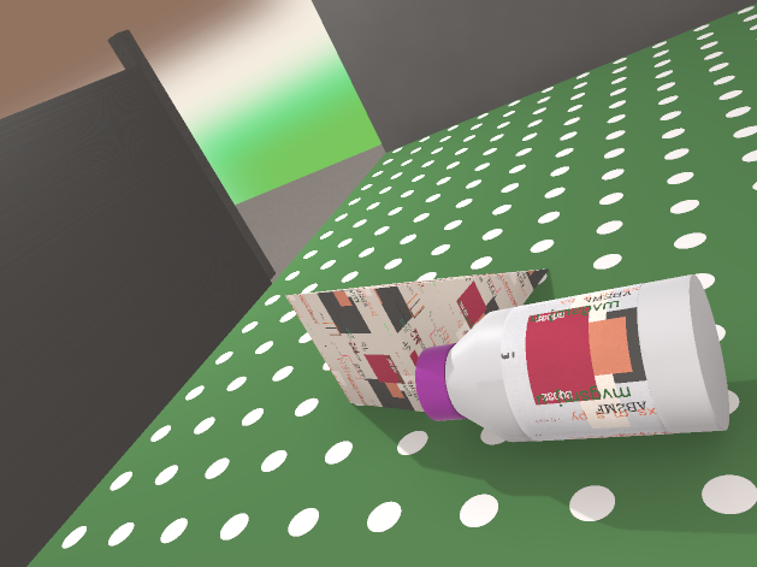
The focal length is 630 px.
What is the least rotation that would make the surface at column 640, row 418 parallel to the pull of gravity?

10°

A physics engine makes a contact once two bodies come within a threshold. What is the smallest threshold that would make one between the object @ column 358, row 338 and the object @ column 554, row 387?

0.011 m

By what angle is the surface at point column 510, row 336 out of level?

22°

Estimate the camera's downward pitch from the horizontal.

21°

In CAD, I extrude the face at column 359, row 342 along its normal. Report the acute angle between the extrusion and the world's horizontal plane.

0°

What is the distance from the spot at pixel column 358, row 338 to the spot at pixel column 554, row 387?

0.105 m

